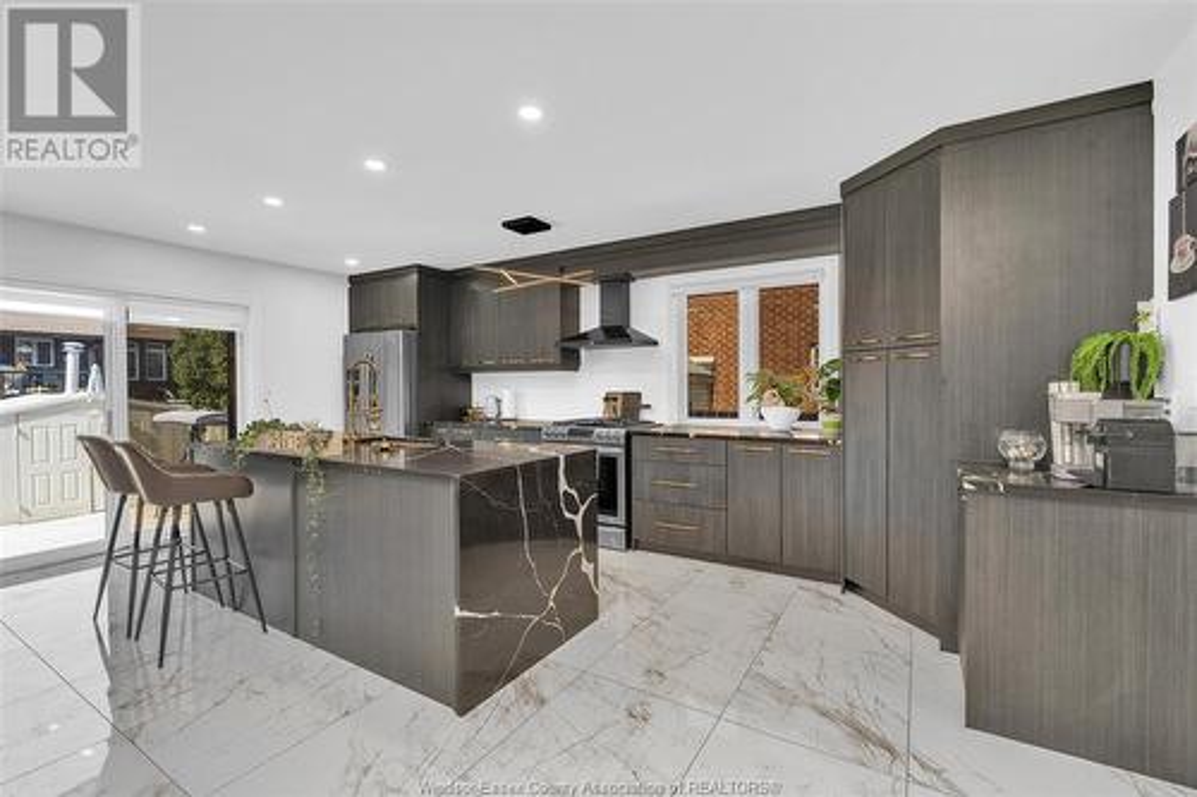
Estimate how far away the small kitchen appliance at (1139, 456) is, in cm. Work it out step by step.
Edges: (1095, 453), (1176, 454)
Physical span ≈ 26.9 cm
Span in the image = sqrt((1176 - 1095)^2 + (454 - 453)^2) = 81 px
Focal length ≈ 530 px
Depth = focal length * physical span / span in the image = 530 * 26.9 / 81 = 176.0 cm
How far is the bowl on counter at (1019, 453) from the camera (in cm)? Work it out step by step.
Edges: (997, 450), (1047, 450)
Physical span ≈ 21.3 cm
Span in the image = 1047 - 997 = 50 px
Depth = focal length * physical span / span in the image = 530 * 21.3 / 50 = 225.8 cm
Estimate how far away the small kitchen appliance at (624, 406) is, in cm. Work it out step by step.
Edges: (602, 406), (642, 406)
Physical span ≈ 35.5 cm
Span in the image = 642 - 602 = 40 px
Depth = focal length * physical span / span in the image = 530 * 35.5 / 40 = 470.4 cm
